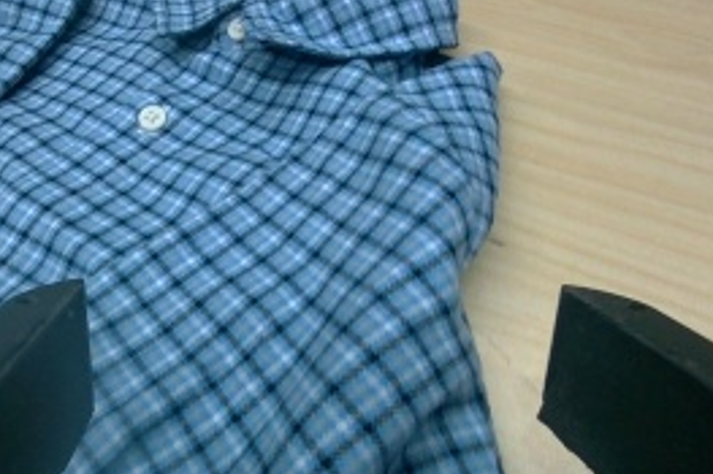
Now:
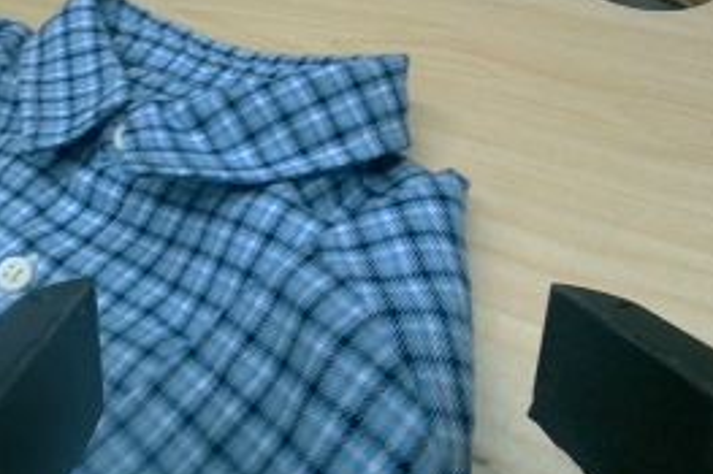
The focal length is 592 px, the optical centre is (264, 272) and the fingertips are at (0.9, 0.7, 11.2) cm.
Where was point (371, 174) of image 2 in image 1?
[425, 66]
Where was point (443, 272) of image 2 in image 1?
[480, 109]
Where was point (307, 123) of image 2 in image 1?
[382, 18]
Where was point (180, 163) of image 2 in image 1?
[287, 38]
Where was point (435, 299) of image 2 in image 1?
[474, 121]
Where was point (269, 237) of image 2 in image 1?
[351, 92]
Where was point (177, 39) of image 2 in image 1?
out of view
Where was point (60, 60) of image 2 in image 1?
out of view
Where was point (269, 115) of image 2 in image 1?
[353, 11]
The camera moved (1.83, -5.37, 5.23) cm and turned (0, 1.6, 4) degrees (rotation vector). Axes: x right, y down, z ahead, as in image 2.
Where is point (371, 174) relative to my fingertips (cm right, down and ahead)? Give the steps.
Match in image 1: (425, 66)
Lens distortion: small
With the camera's turn undone = (425, 66) rotated by (0, -1.6, -4) degrees = (393, 57)
Shift in y = 57 - 174 = -117 px
Pixels from centre = 57 - 272 = -215 px
Depth = (focal length · move down - pixels from centre · move ahead) / shift = (592 · (-5.37) - (-215) · 5.23) / (-117) = (-3179.04 - (-1124.45)) / (-117) = -2054.59 / (-117) = 17.6 cm
Right of the camera = (x - centre x) · depth / focal length = (371 - 264) · 17.6 / 592 = 3.2 cm
Down from the camera = (y - centre y) · depth / focal length = (174 - 272) · 17.6 / 592 = -2.9 cm
Offset = (right, down, depth) - fingertips = (3.2, -2.9, 17.6) - (0.9, 0.7, 11.2) = (2.3, -3.6, 6.4) cm
Is that point where the fingertips would close? no
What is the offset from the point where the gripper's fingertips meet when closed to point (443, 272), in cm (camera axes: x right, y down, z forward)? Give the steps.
Match in image 1: (480, 109)
Lens distortion: small
With the camera's turn undone = (480, 109) rotated by (0, -1.6, -4) degrees = (450, 97)
Shift in y = 97 - 272 = -175 px
Pixels from centre = 97 - 272 = -175 px
Depth = (focal length · move down - pixels from centre · move ahead) / shift = (592 · (-5.37) - (-175) · 5.23) / (-175) = (-3179.04 - (-915.25)) / (-175) = -2263.79 / (-175) = 12.9 cm
Right of the camera = (x - centre x) · depth / focal length = (443 - 264) · 12.9 / 592 = 3.9 cm
Down from the camera = (y - centre y) · depth / focal length = (272 - 272) · 12.9 / 592 = 0.0 cm
Offset = (right, down, depth) - fingertips = (3.9, 0.0, 12.9) - (0.9, 0.7, 11.2) = (3.0, -0.7, 1.7) cm
Is that point where the fingertips would close? no
